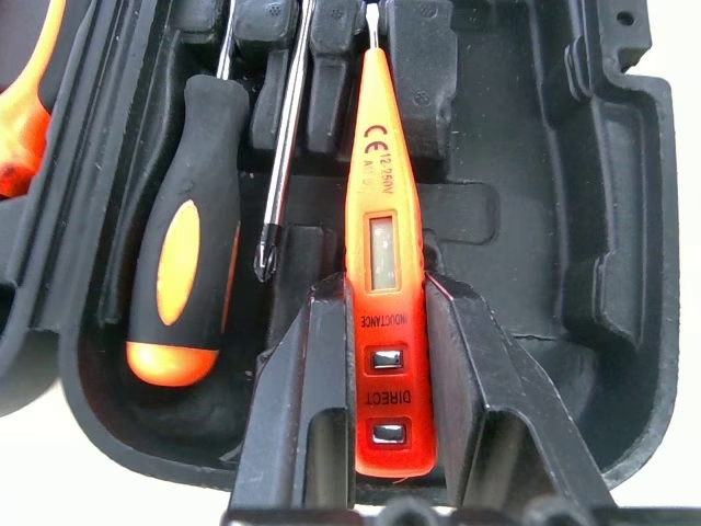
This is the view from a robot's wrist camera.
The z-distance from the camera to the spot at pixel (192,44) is 12.6 cm.
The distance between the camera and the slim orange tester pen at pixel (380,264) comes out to 9.4 cm.
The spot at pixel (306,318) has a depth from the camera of 7.7 cm.
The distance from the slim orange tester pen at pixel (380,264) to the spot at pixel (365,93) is 4.3 cm.
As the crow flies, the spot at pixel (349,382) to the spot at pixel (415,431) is 3.0 cm.
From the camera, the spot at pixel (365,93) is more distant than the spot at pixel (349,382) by 4.3 cm.
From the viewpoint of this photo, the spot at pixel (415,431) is 8.5 cm away.
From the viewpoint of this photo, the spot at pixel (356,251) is 9.6 cm away.
